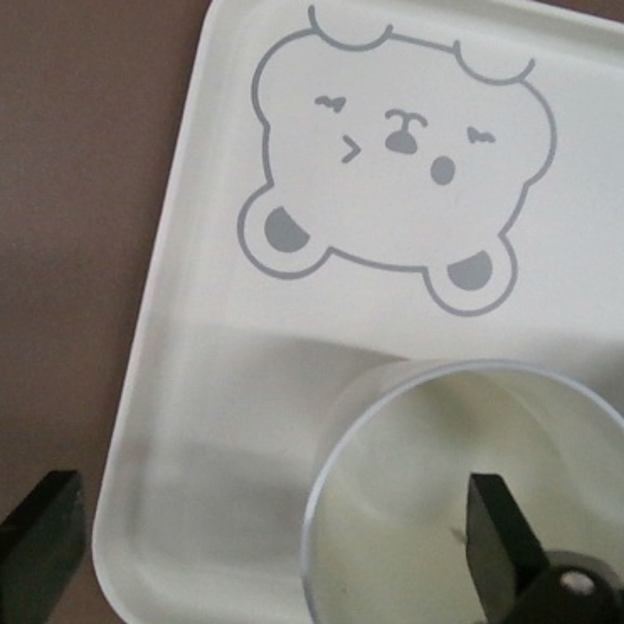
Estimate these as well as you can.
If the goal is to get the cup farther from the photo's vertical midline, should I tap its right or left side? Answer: left
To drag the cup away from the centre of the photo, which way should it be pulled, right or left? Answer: right
